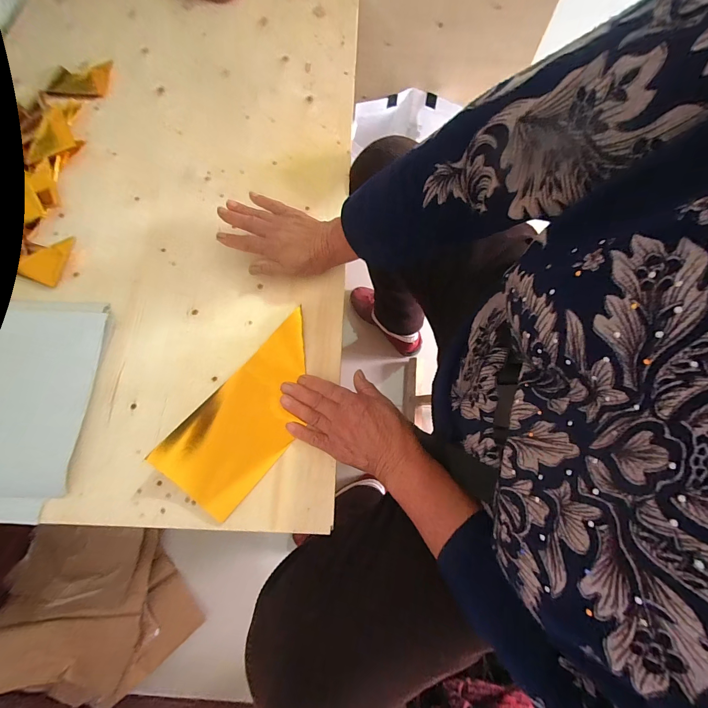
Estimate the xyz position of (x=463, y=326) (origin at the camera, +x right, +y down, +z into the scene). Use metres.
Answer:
(0.163, -0.041, 0.483)

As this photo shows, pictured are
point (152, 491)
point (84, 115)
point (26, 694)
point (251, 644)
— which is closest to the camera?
point (251, 644)

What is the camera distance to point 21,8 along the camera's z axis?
64.7 cm

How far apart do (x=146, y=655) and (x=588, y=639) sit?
847mm

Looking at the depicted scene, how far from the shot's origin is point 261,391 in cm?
39.4

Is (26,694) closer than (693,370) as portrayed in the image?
No

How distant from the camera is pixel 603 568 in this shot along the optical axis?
15.5 cm

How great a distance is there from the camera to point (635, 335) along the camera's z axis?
156 millimetres

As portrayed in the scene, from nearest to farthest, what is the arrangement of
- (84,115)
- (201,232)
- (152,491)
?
(152,491) < (201,232) < (84,115)

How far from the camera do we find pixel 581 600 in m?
0.164

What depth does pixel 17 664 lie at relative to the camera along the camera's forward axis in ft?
1.987

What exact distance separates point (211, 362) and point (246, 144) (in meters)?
0.360

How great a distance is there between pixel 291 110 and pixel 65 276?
1.426 feet

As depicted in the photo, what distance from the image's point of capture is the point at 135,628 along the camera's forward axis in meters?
0.655

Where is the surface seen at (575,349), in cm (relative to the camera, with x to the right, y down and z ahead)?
(12.5, -0.3, 18.2)

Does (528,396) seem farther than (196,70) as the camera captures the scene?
No

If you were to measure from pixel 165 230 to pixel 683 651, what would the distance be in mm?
605

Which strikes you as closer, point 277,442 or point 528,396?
point 528,396

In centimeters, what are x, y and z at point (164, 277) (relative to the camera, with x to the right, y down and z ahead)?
(-26.2, -10.6, 44.6)

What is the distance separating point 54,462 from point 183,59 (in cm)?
69.2

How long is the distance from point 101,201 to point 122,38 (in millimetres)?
384

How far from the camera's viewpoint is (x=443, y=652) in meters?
0.315

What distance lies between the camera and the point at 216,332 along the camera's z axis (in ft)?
1.393
